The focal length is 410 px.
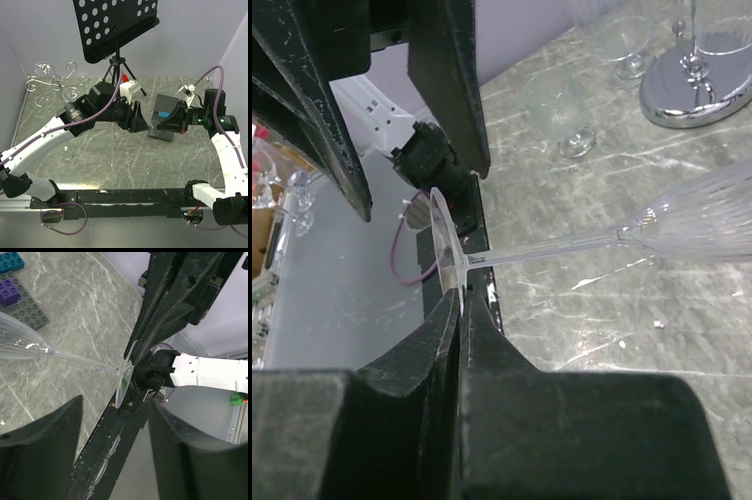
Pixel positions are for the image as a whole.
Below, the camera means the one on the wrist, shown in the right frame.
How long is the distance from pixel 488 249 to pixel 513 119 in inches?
10.22

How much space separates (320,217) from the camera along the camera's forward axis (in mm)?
885

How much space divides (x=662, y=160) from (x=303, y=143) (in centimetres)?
46.0

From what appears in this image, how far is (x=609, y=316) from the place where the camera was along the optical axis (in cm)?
45.8

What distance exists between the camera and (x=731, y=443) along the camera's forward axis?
0.354m

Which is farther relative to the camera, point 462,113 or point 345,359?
point 345,359

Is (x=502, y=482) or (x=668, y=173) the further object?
(x=668, y=173)

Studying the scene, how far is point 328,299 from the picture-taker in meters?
0.730

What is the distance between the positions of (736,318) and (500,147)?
0.443 metres

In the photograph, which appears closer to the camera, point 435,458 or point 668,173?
point 435,458

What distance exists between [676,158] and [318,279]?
0.650 meters

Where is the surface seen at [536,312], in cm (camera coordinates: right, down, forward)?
(4.2, 7.6, 50.7)

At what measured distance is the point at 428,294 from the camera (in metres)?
0.607

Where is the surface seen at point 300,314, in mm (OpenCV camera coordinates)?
(-381, 123, 751)

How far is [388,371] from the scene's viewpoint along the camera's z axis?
0.075 m

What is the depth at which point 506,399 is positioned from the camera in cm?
3.2

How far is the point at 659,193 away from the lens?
0.501 m
